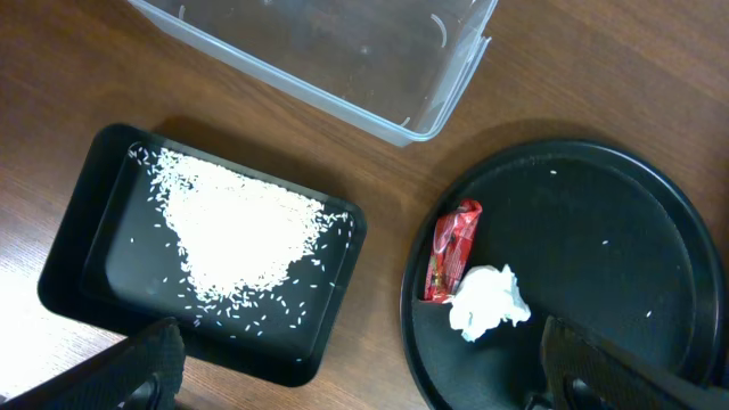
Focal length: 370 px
the red snack wrapper near x=457, y=223 real-world length (m): 0.109
the red snack wrapper near x=457, y=223 aperture needed (m): 0.036
the black tray near x=105, y=288 camera range (m): 0.372
